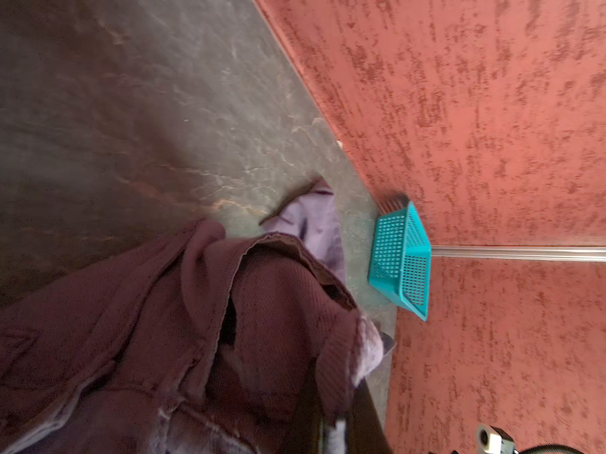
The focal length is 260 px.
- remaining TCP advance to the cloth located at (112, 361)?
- roughly 4.8 cm
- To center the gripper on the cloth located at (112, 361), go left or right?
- left
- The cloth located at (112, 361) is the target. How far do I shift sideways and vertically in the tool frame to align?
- left by 14.4 cm / down by 6.2 cm
